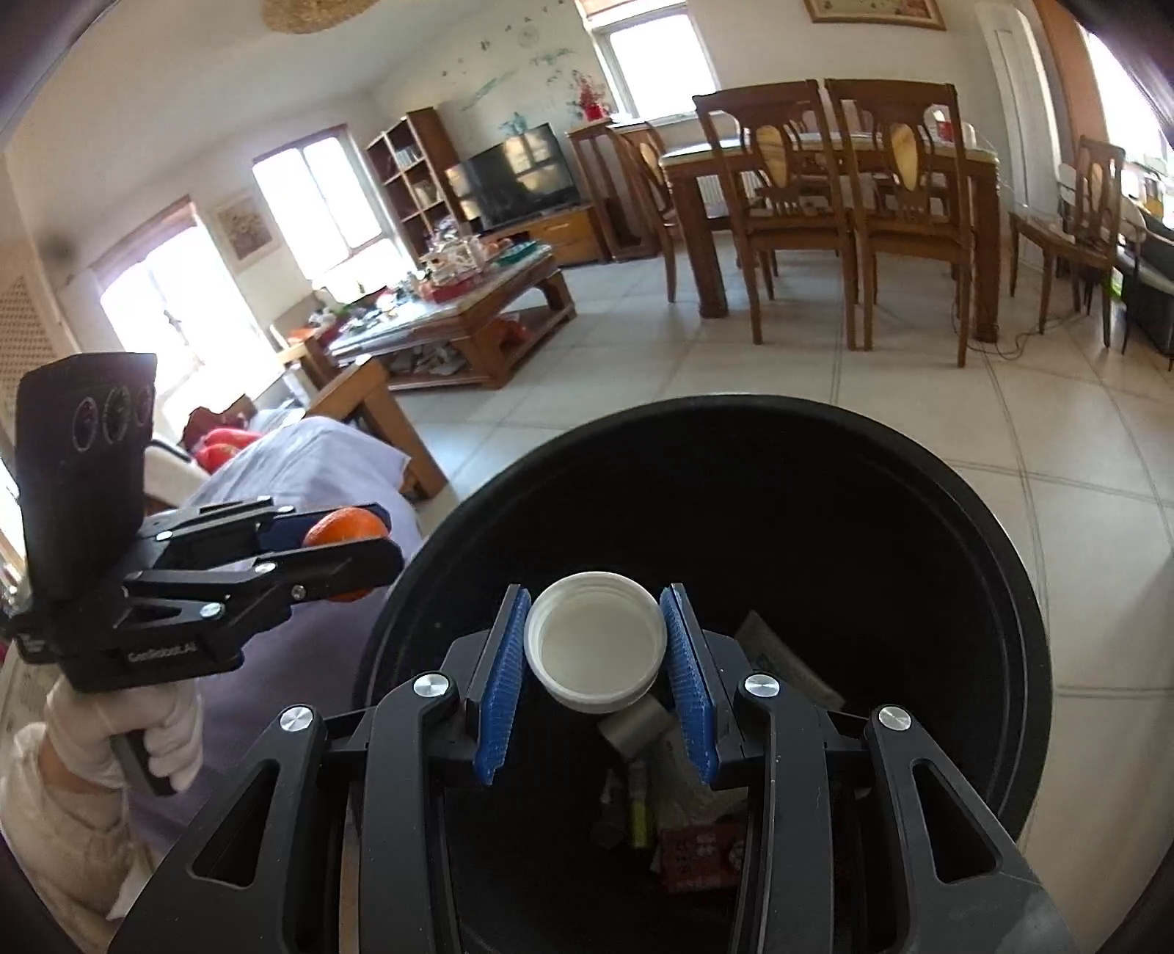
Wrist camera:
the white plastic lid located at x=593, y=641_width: 4 centimeters.
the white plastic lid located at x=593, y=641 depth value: 11 centimeters.
